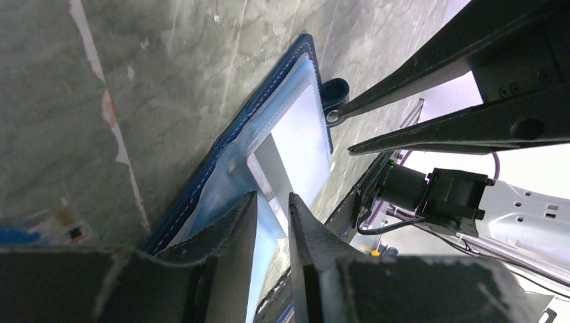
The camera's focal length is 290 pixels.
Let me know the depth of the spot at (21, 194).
Close to 69 millimetres.
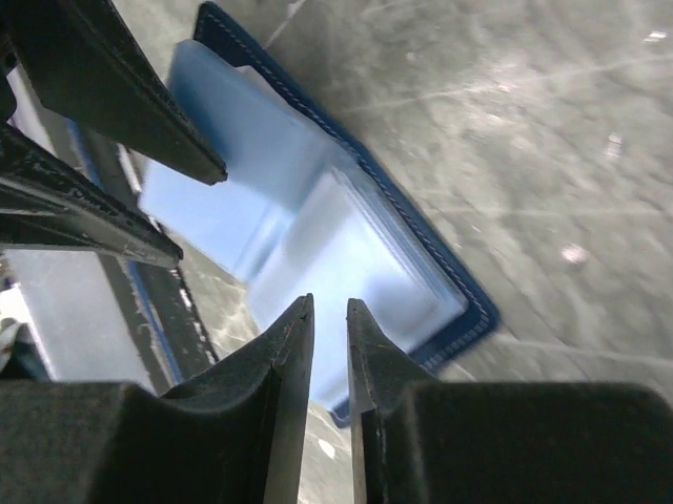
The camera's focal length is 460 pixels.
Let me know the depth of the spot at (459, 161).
Close to 137 millimetres.
